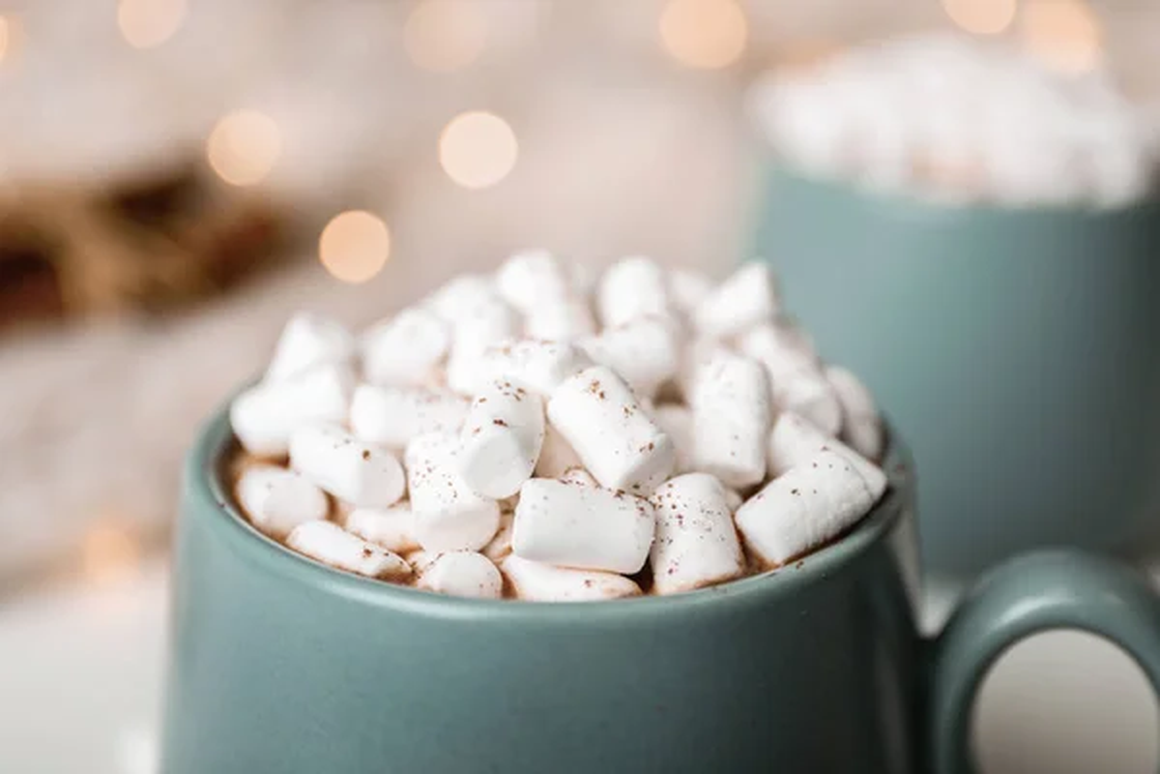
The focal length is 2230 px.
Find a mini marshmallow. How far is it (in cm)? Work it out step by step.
Position in the image: (582, 527)
Edges: (517, 517), (652, 538)
Size in pixels = √((652 - 517)² + (538 - 517)²) = 137 px
Actual size ≈ 1.5 cm
Depth = focal length × actual size / size in pixels = 2230 × 1.5 / 137 = 24.4 cm
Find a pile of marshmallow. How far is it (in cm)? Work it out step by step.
Position in the image: (561, 438)
Edges: (242, 444), (880, 426)
Size in pixels = √((880 - 242)² + (444 - 426)²) = 638 px
Actual size ≈ 7.5 cm
Depth = focal length × actual size / size in pixels = 2230 × 7.5 / 638 = 26.2 cm
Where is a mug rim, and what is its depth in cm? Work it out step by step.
Position in the image: (445, 606)
Edges: (178, 531), (886, 536)
Size in pixels = √((886 - 178)² + (536 - 531)²) = 708 px
Actual size ≈ 7.9 cm
Depth = focal length × actual size / size in pixels = 2230 × 7.9 / 708 = 24.9 cm
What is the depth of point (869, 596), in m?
0.25
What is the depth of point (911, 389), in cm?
38.2
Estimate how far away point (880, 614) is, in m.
0.26
